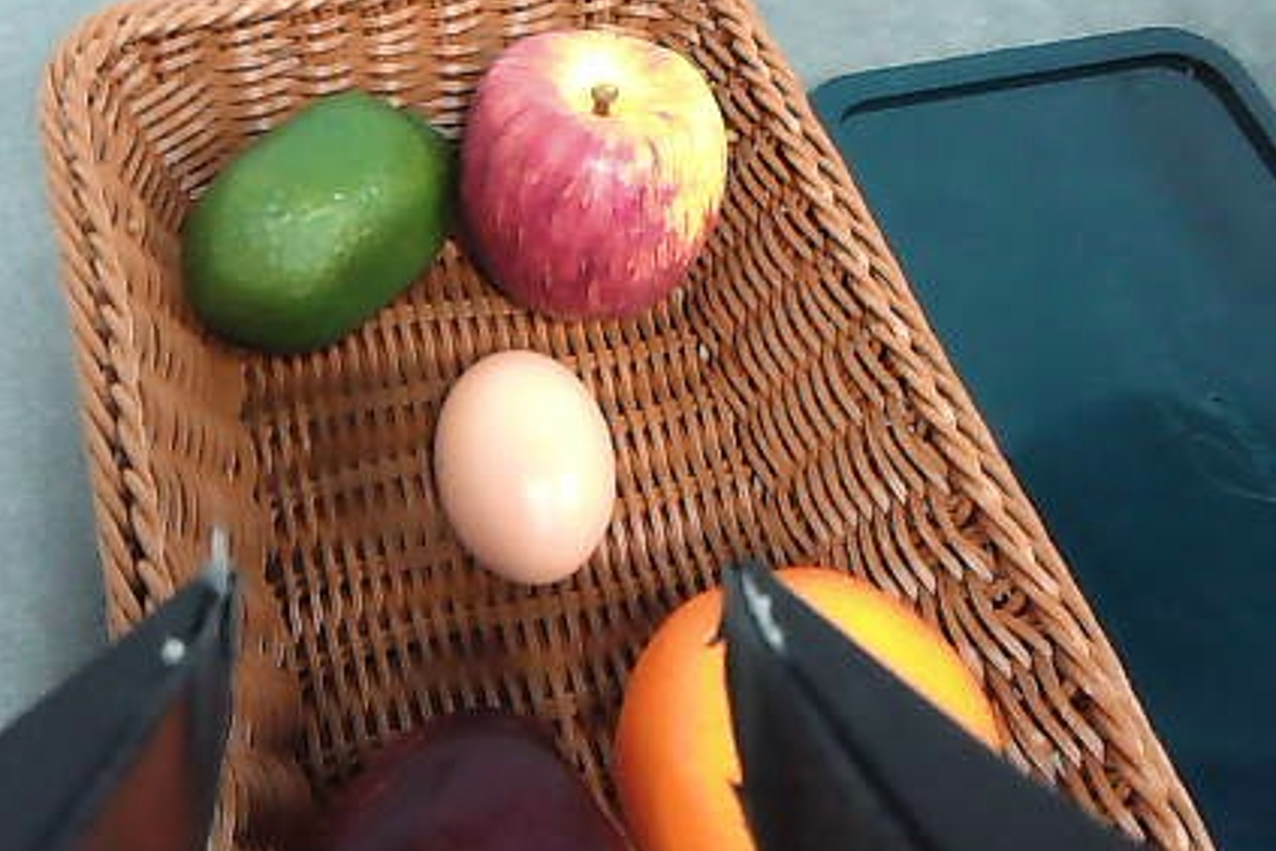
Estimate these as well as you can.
- what length is the green avocado located at (330, 212)
(Unit: cm) Digits only.
= 7.7
- Tell me the distance from the camera to the basket located at (794, 423). (Unit: cm) Digits only.
= 35.4
- How wide does the hand have to open to take the green avocado located at (330, 212), in cm? Digits only.
= 5.3
- Estimate the distance from the camera to the red-yellow apple located at (592, 146). (Unit: cm) Digits only.
= 33.6
- I need the actual distance from the pale egg located at (526, 460) to the red-yellow apple located at (592, 146), not the on-screen one. (Unit: cm) Digits only.
= 7.8
- What's the grasp width for the red-yellow apple located at (592, 146), in cm? Digits only.
= 6.7
